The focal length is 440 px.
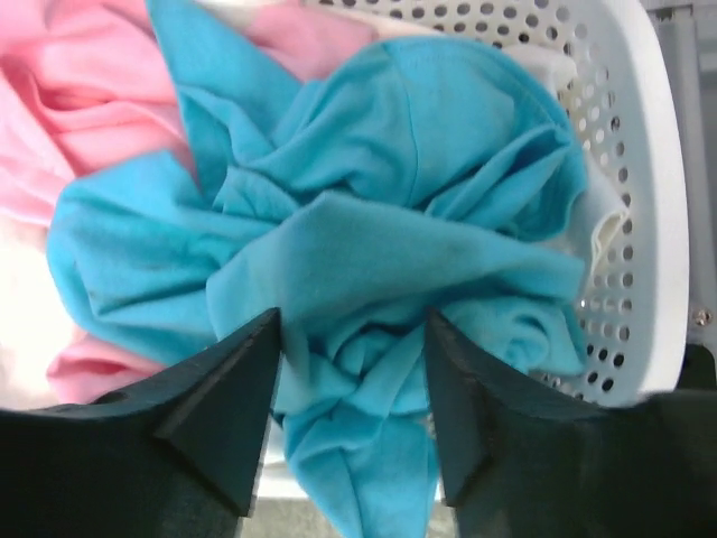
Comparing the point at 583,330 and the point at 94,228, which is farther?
the point at 583,330

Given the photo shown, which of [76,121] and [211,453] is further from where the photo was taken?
[76,121]

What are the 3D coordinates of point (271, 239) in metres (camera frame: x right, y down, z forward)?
(-0.032, -0.009, 0.148)

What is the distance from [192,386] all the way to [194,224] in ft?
0.371

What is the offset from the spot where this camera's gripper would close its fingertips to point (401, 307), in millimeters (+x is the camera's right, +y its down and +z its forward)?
(18, -3, 23)

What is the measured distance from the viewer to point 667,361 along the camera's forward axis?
0.172 metres

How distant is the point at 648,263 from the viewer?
0.179 m

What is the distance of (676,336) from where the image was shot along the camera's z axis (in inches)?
6.73

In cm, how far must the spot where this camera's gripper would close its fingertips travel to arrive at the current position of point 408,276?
2.5

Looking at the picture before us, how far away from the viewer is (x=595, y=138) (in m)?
0.213

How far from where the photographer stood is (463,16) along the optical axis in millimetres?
228

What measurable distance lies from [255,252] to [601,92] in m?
0.175

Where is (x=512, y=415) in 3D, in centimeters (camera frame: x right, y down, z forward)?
(2.1, 2.1, 6.4)

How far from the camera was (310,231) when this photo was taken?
140 mm

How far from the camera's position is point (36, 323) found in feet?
0.791

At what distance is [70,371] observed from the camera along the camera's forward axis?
0.704ft

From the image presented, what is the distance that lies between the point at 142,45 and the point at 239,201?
9.2 cm

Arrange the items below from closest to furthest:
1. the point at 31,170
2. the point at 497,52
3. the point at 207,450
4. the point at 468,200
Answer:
the point at 207,450, the point at 468,200, the point at 497,52, the point at 31,170

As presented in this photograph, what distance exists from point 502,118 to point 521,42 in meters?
0.077

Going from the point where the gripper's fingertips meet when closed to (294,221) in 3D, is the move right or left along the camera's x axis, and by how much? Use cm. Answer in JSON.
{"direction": "left", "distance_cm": 1.8}

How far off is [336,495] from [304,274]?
91 millimetres

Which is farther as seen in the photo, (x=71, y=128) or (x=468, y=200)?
(x=71, y=128)

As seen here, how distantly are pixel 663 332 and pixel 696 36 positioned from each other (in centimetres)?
19.6

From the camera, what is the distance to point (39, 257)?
0.783 feet

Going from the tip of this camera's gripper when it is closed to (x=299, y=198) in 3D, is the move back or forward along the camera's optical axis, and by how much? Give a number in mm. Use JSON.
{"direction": "forward", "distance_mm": 28}

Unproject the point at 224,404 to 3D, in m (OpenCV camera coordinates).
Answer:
(-0.030, 0.029, 0.093)

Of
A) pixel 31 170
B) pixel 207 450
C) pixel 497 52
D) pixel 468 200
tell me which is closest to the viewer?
pixel 207 450
